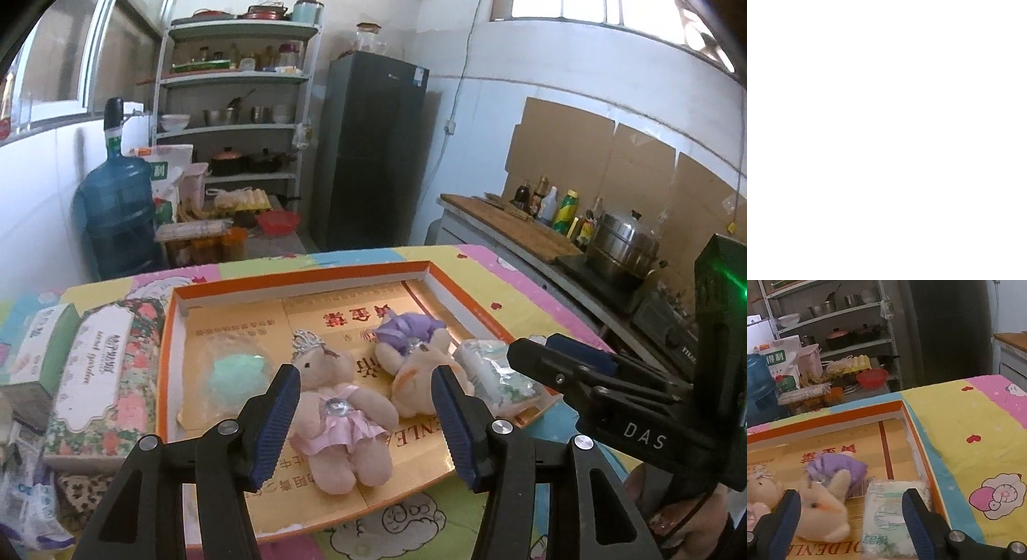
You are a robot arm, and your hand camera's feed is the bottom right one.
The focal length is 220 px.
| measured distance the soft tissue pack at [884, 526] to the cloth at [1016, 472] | 15.3 cm |
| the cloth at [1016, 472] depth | 20.3 cm |
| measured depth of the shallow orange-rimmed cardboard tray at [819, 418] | 30.6 cm |
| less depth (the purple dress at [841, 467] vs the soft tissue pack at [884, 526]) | the soft tissue pack |
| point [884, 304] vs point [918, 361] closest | point [884, 304] |
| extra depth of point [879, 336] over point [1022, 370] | 108.6 cm |
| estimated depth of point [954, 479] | 21.3 cm |
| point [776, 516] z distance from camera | 8.1 cm |
